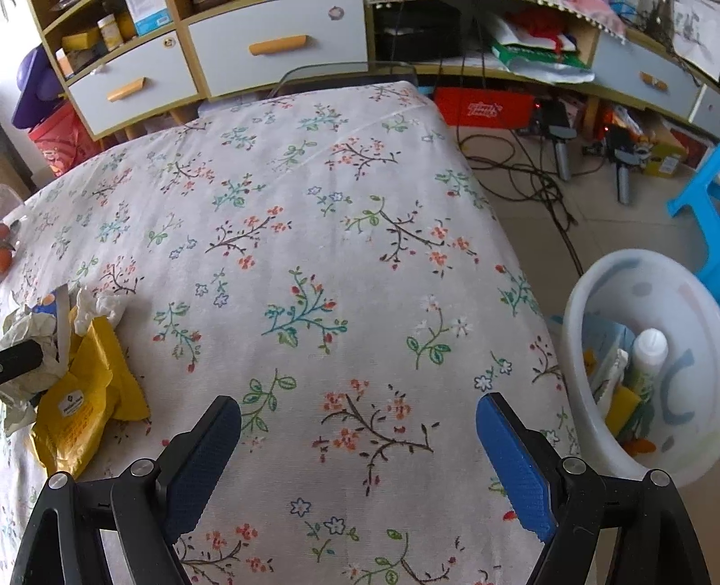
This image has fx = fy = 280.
Input: Could you check which is nearer to the camera, the spot at (x=486, y=308) or the spot at (x=278, y=525)?
Output: the spot at (x=278, y=525)
Input: What depth would a depth sensor at the camera report for the spot at (x=337, y=340)? Measure in centimetres.
Output: about 15.3 centimetres
Input: does the camera sit more than 30 centimetres from the spot at (x=502, y=325)
True or false?
Output: false
